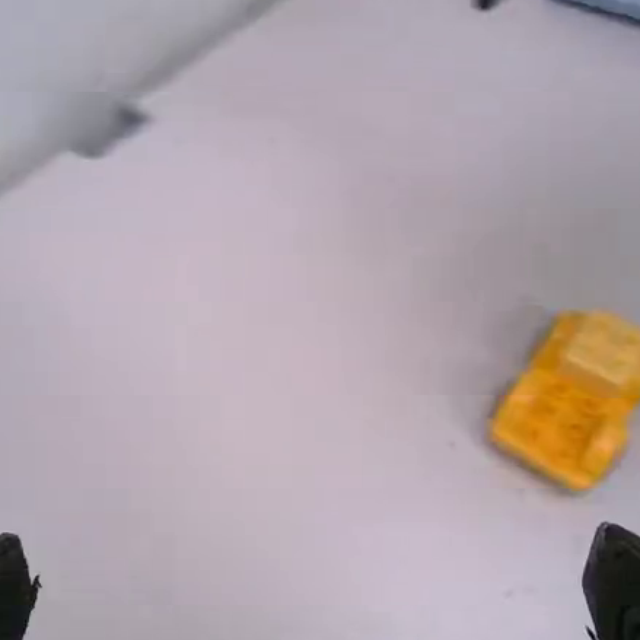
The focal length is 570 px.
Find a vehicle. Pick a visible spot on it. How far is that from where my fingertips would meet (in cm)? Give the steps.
Where the fingertips would meet: at (307, 560), depth: about 9.5 cm
Vehicle: at (570, 398), depth: about 28.7 cm
Ahead = object depth - fingertip depth = 28.7 - 9.5 = 19.2 cm
Right of the fingertips: about 13.4 cm
Down from the fingertips: about -1.2 cm
Total distance = sqrt(ahead^2 + right^2 + down^2) = sqrt(19.2^2 + 13.4^2 + (-1.2)^2) = 23.4 cm
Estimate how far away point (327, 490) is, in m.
0.29
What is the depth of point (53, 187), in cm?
43.1
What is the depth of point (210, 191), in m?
0.41
